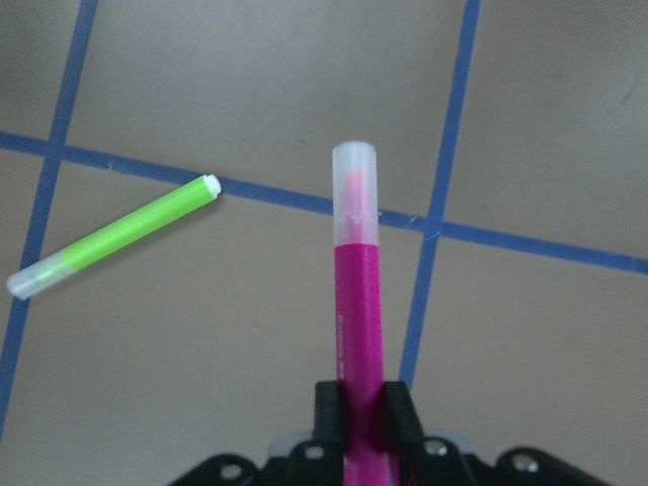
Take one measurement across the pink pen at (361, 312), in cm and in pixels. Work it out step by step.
Actual size ≈ 1.5 cm
Edge pixels: (336, 314), (380, 312)
Size in pixels = sqrt((380 - 336)^2 + (314 - 312)^2) = 44 px
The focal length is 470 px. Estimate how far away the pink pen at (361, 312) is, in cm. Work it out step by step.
Distance = focal length * actual size / size in pixels = 470 * 1.5 / 44 = 16.0 cm
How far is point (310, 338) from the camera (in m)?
0.290
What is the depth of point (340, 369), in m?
0.151
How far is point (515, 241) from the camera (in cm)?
30.2
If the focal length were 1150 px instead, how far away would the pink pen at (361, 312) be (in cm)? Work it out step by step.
Distance = focal length * actual size / size in pixels = 1150 * 1.5 / 44 = 39.2 cm
